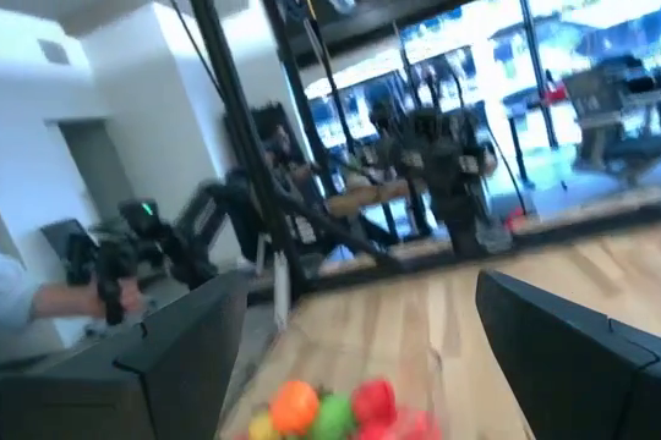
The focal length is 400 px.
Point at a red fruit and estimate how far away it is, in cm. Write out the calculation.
Position in the image: (373, 401)
Opposite edges: (351, 404), (394, 399)
Size in the image = √((394 − 351)² + (404 − 399)²) = 43 px
Real size ≈ 4.2 cm
Distance = focal length × real size ÷ size in the image = 400 × 4.2 ÷ 43 = 39.1 cm
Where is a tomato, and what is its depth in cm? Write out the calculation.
Position in the image: (294, 407)
Opposite edges: (274, 398), (315, 418)
Size in the image = √((315 − 274)² + (418 − 398)²) = 46 px
Real size ≈ 5.0 cm
Distance = focal length × real size ÷ size in the image = 400 × 5.0 ÷ 46 = 43.5 cm
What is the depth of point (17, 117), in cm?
322.6
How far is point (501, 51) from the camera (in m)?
4.401
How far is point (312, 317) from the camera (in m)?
0.758
